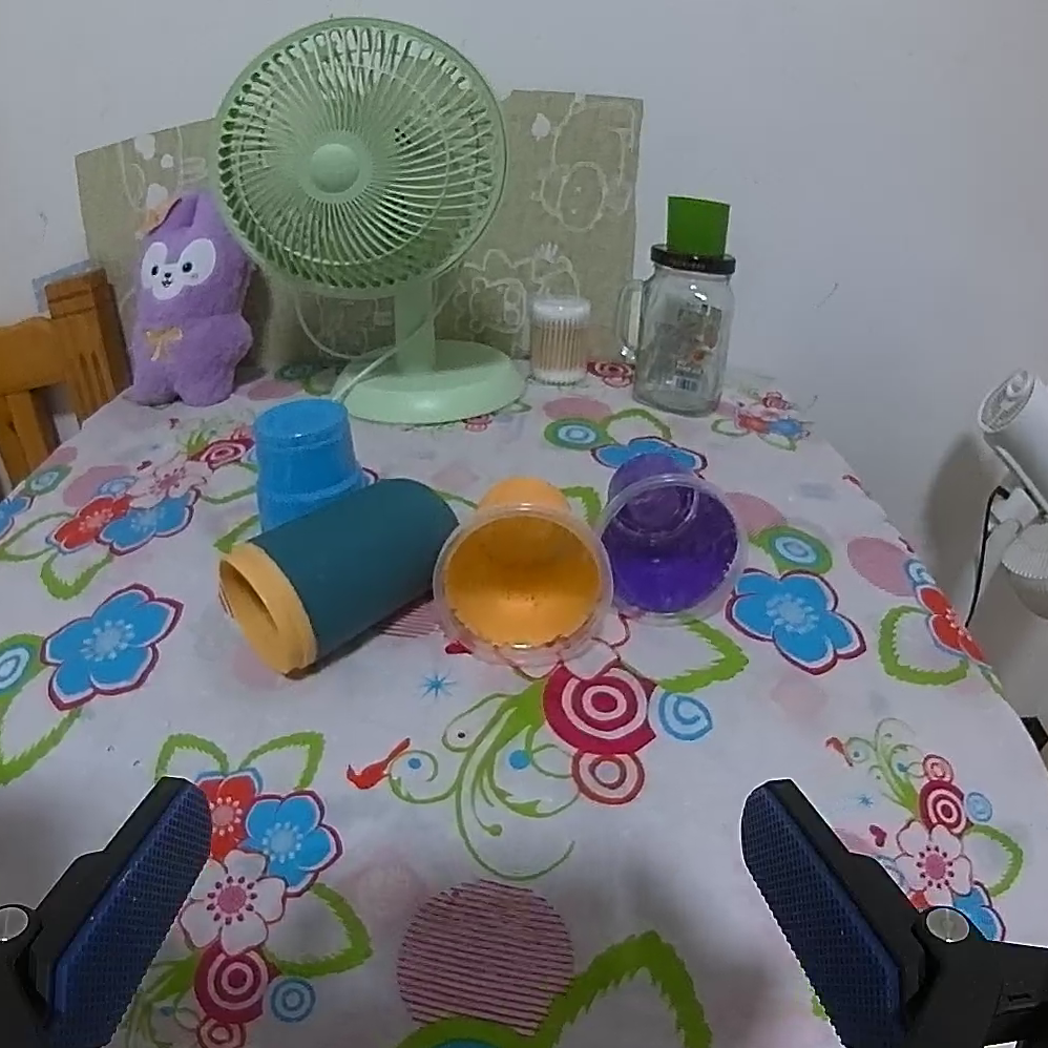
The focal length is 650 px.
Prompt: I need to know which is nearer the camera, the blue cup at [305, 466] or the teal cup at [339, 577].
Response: The teal cup.

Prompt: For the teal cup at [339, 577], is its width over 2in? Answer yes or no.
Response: Yes.

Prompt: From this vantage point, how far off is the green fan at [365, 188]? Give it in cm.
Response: 35.9cm.

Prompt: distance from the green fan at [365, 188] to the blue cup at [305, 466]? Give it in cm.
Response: 20.5cm.

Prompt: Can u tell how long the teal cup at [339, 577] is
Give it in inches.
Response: 4.8in.

